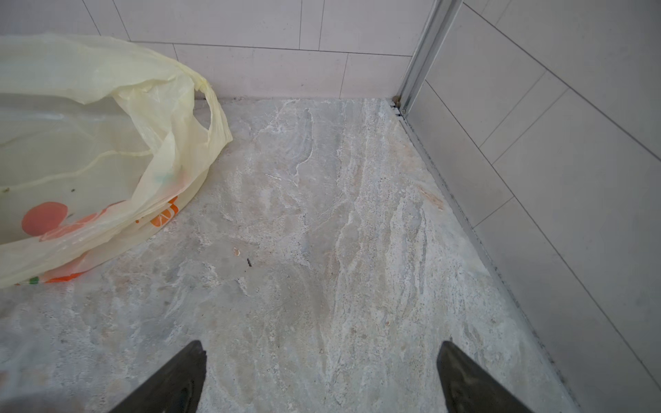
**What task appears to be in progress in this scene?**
The task is not clear from this photo alone, although the gripper is open and is not holding anything.

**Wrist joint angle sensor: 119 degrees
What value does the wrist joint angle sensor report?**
The wrist joint angle sensor reports 119 degrees.

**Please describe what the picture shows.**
The picture shows a grey, marbled stone-like surface bordered by pale tiled walls, with a translucent yellowish plastic bag on the left and two dark gripper fingers at the bottom edge.

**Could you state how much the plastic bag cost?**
The price of the plastic bag cannot be determined from the photo.

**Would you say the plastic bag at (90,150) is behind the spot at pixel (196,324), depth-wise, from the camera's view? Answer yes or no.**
yes

